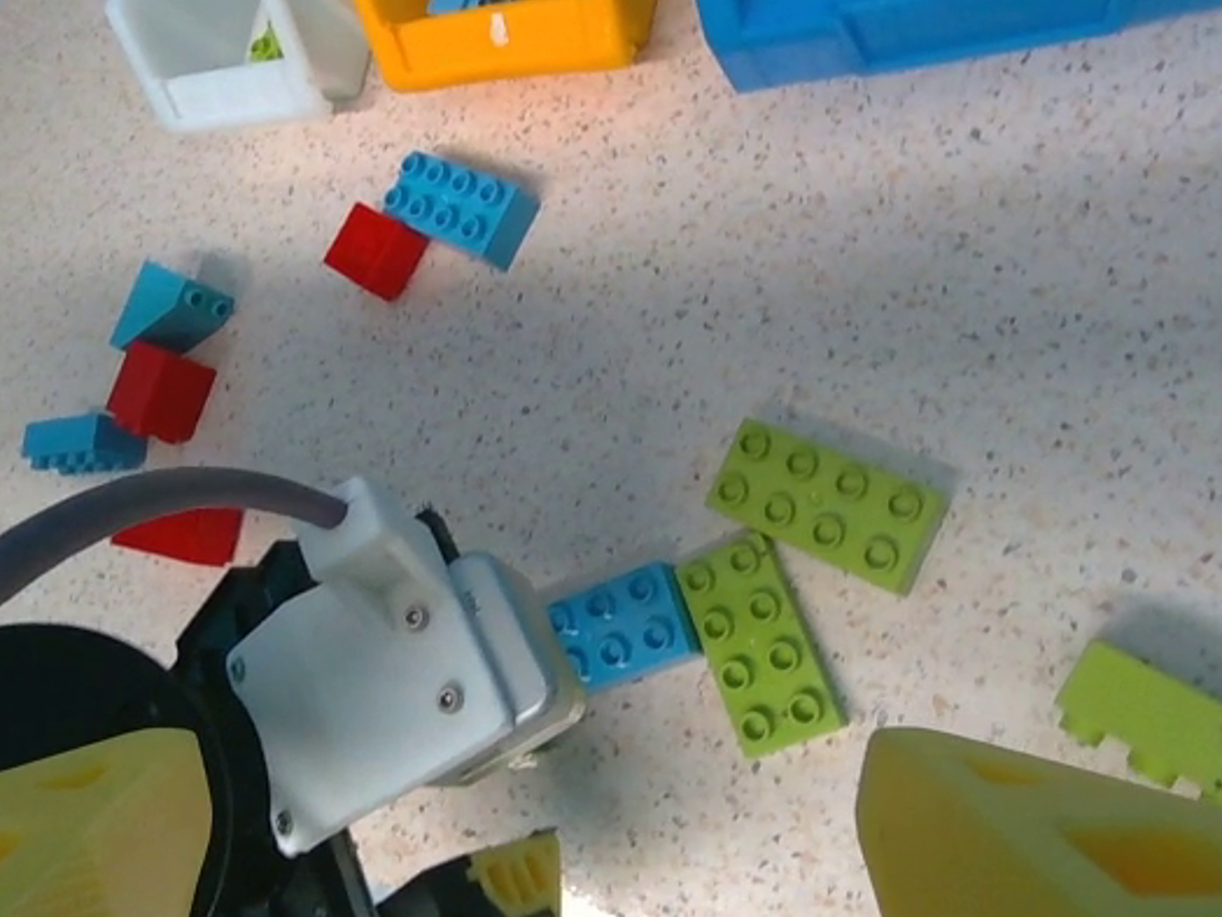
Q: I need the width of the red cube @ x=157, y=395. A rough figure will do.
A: 0.04 m.
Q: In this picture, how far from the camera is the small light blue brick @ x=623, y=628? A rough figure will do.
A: 0.30 m.
